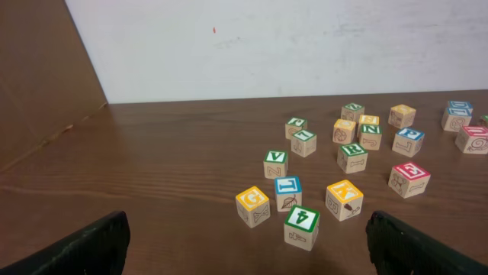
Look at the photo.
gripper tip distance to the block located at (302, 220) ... 17.9 cm.
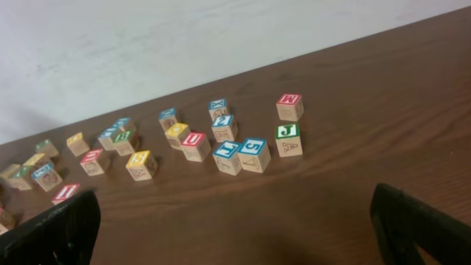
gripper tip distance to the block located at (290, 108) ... 32.0 cm.
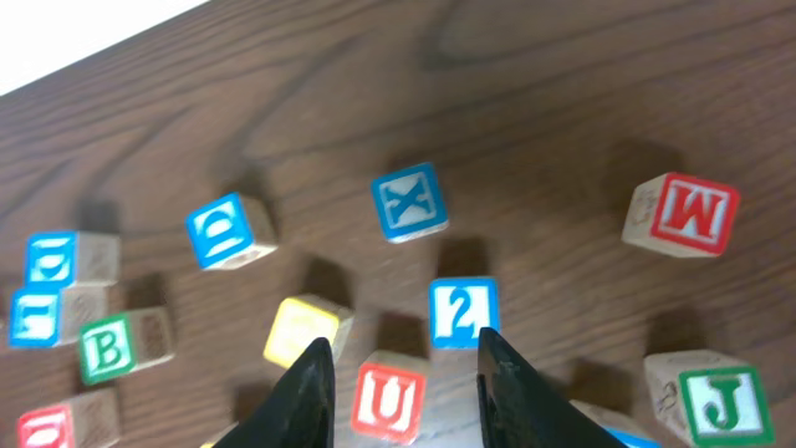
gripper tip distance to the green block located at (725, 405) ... 15.5 cm.
